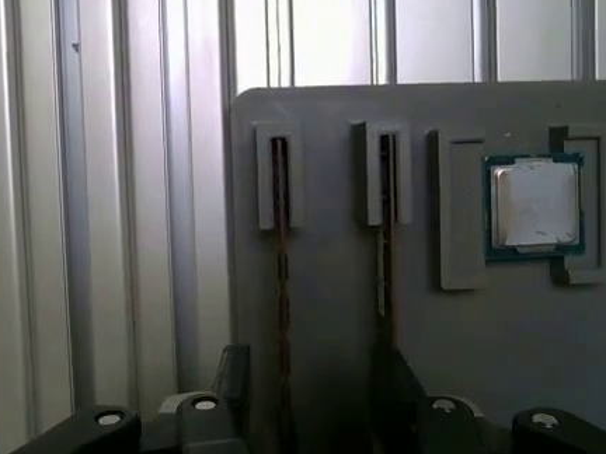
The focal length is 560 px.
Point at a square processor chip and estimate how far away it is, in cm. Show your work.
Position in the image: (535, 220)
Endpoints: (533, 156), (535, 257)
Size in pixels = √((535 − 533)² + (257 − 156)²) = 101 px
Physical size ≈ 3.6 cm
Distance from the camera = focal length × physical size / size in pixels = 560 × 3.6 / 101 = 20.0 cm
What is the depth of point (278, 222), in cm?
19.9
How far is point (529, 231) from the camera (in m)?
0.196
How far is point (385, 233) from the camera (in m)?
0.197
